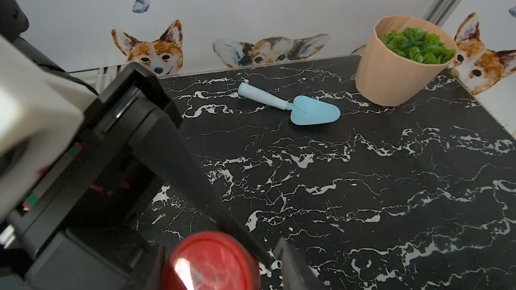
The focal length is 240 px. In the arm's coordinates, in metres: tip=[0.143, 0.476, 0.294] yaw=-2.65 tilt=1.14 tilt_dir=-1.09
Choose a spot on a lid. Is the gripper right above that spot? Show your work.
Lid: pixel (209, 287)
Spot straight below the gripper: (225, 257)
Offset right in the image: about -0.005 m
Offset up in the image: about -0.011 m
Image right, in the arm's axes = (cos(yaw), sin(yaw)) = (cos(-2.65), sin(-2.65)) = (-0.882, -0.472)
Image up, in the arm's axes = (-sin(yaw), cos(yaw)) = (0.472, -0.882)
Move = offset right * image right + offset up * image up = -0.005 * (-0.882, -0.472) + (-0.011) * (0.472, -0.882) = (-0.001, 0.012) m
Goal = tip + move = (0.143, 0.476) + (-0.001, 0.012) = (0.142, 0.488) m
Distance to move = sqrt((-0.001)^2 + 0.012^2) = 0.012 m
Lined up (within 0.02 m)? 0.012 < 0.02, so yes
